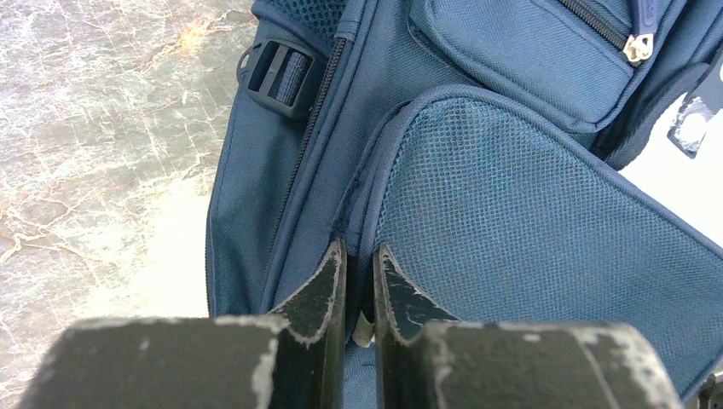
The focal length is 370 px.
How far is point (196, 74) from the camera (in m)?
0.227
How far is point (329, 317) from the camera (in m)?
0.078
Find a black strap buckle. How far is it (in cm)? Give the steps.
Position in the image: (280, 70)
Edges: (265, 108), (292, 42)
Size in the image = √((292 − 265)² + (108 − 42)²) = 71 px
True size ≈ 3.2 cm
Depth = focal length × true size / size in the image = 370 × 3.2 / 71 = 16.7 cm
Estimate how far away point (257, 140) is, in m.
0.181
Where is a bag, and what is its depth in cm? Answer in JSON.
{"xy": [485, 95], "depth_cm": 13.6}
